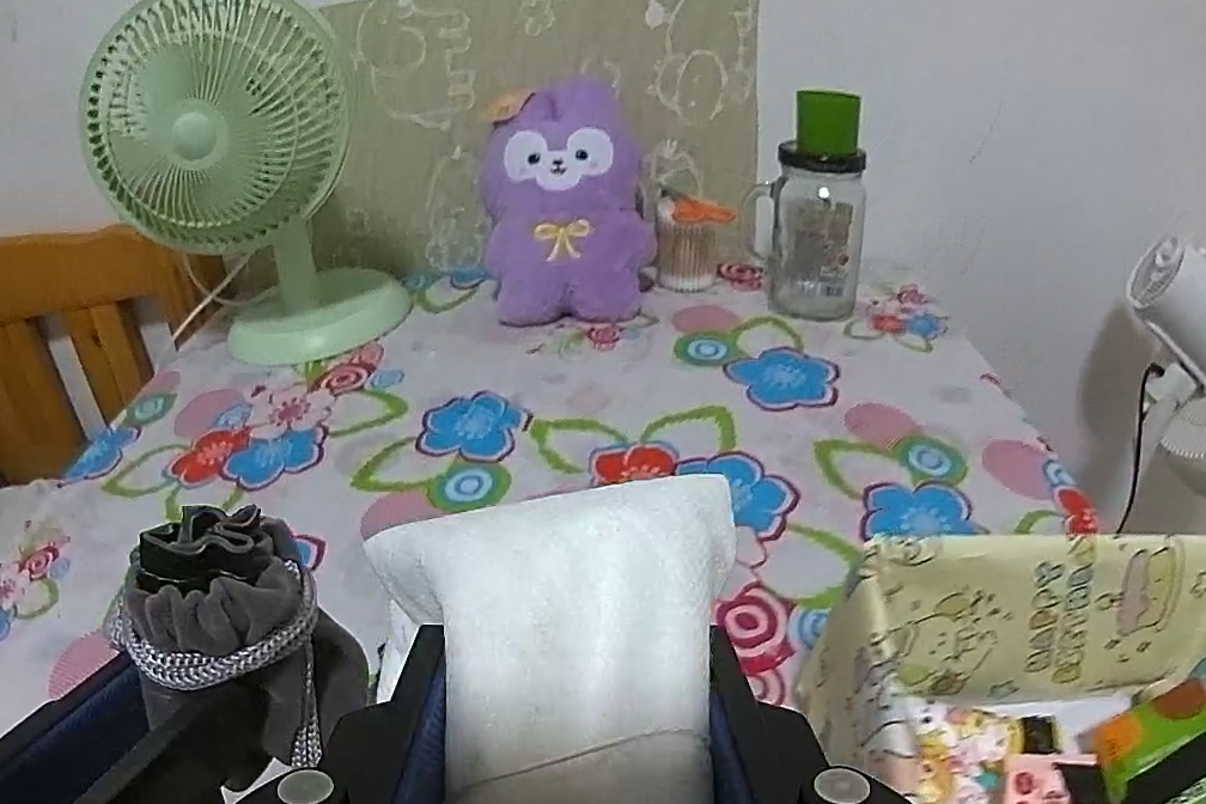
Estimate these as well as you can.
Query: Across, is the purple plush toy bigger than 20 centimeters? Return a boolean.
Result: False
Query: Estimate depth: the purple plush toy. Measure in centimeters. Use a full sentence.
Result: The camera is separated from the purple plush toy by 56.6 centimeters.
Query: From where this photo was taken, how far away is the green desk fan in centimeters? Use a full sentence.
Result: From the lens, the green desk fan is about 41.0 centimeters away.
